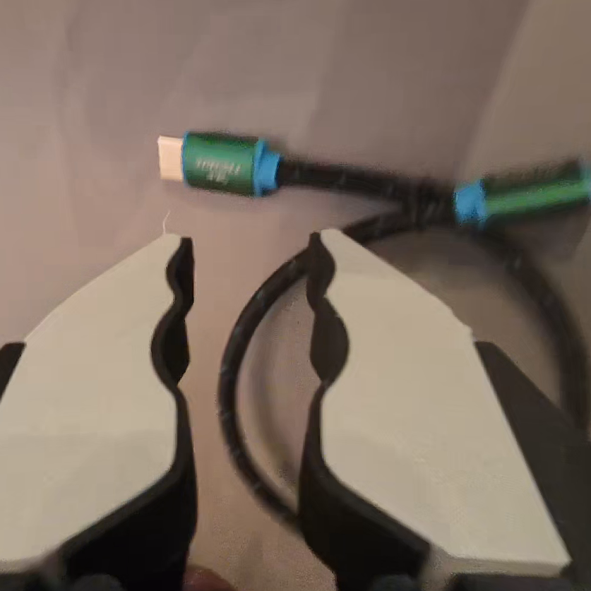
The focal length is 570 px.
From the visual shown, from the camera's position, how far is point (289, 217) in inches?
7.43

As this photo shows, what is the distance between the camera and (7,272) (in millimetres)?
222

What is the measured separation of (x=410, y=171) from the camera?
176 mm

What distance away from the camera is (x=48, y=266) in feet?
0.711

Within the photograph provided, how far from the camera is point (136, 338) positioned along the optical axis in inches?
3.60

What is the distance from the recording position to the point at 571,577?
0.064 metres

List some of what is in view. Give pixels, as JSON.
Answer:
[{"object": "braided black hdmi cable", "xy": [564, 341]}]

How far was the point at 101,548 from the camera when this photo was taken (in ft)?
0.210
